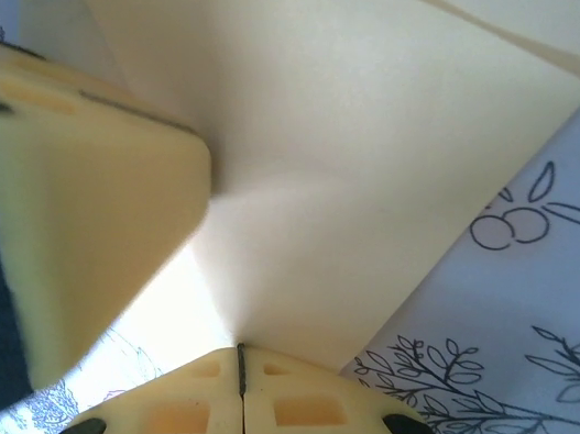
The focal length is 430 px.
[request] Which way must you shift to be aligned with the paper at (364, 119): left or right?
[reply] right
